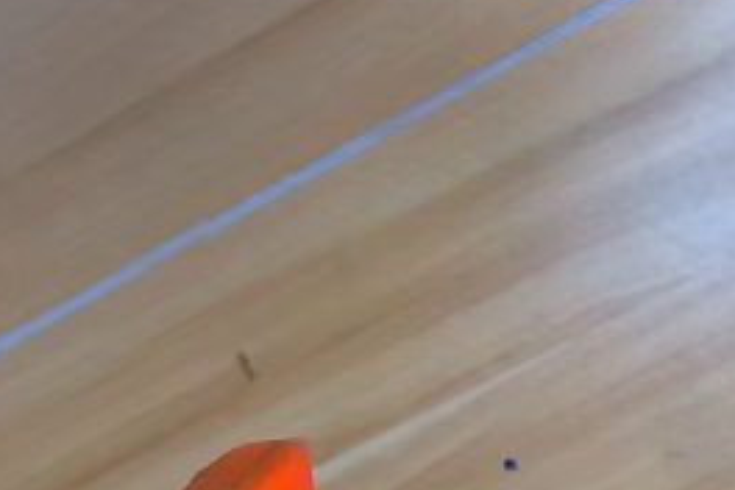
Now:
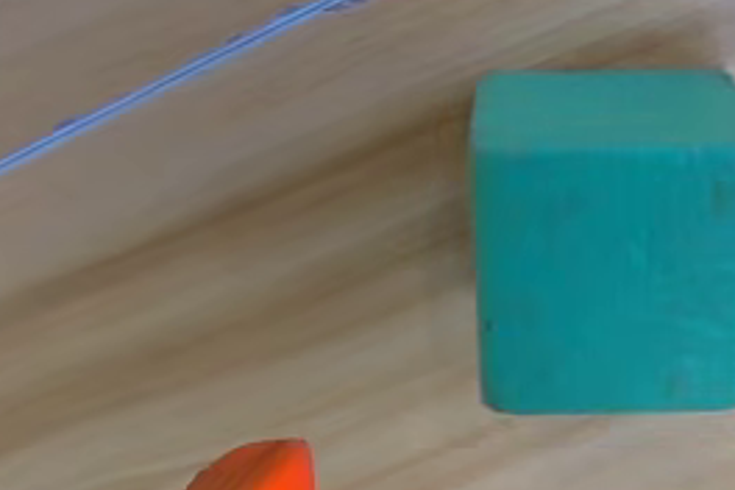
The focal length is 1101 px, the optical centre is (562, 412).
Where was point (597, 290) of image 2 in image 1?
out of view
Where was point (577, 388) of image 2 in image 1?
out of view
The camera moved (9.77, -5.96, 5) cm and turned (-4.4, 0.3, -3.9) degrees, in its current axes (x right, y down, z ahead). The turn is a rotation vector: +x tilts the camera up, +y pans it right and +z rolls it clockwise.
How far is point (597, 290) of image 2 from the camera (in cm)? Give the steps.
Same point in image 1: out of view, so can't triangulate
Depth by eye ~ 15.1 cm
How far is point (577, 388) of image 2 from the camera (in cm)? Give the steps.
Same point in image 1: out of view, so can't triangulate
Depth by eye ~ 15.8 cm
